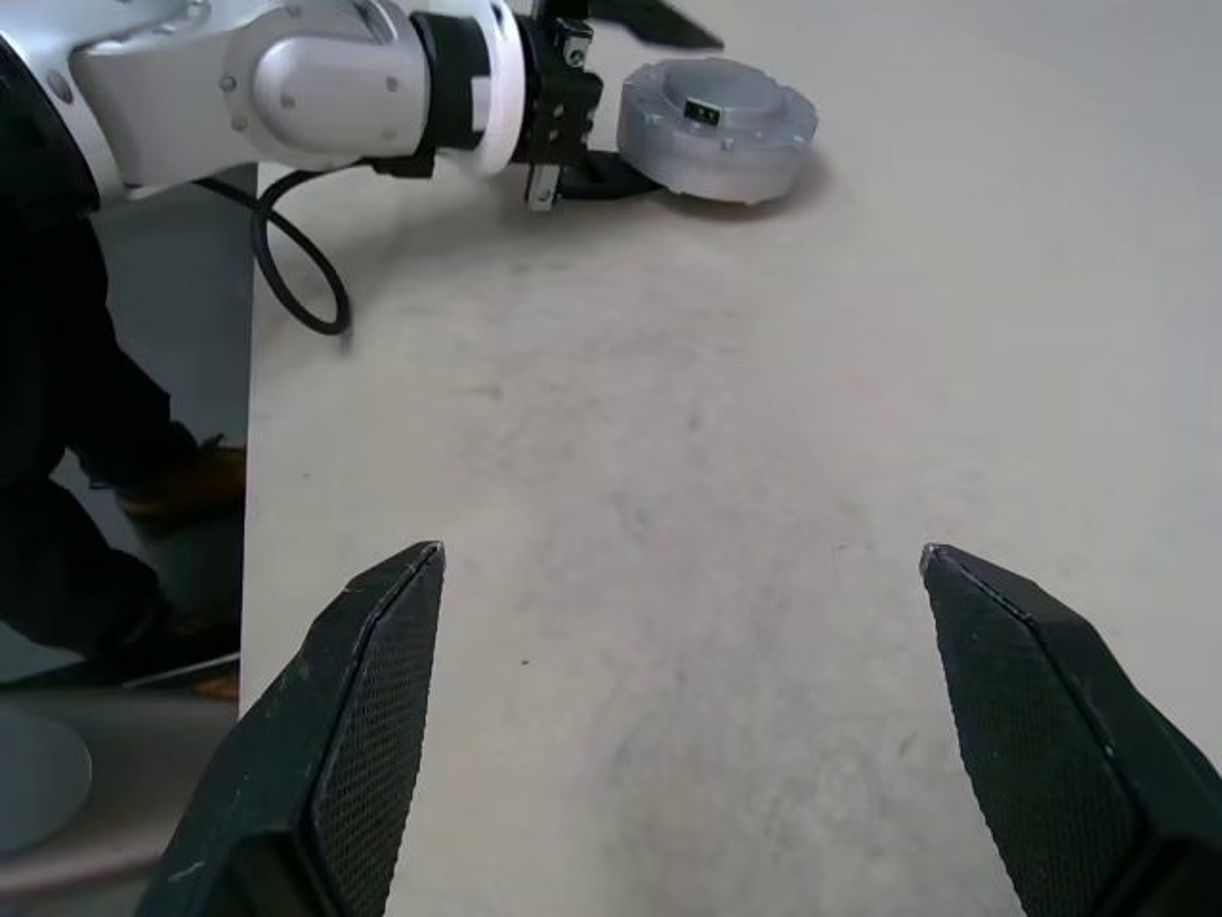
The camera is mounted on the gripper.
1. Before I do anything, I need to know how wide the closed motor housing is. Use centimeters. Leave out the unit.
8.4
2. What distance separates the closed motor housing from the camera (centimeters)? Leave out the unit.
31.6
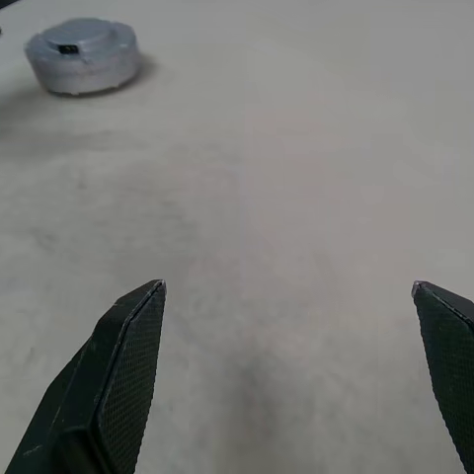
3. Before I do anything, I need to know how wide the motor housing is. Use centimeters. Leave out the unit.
8.4
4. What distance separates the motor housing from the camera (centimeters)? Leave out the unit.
29.9
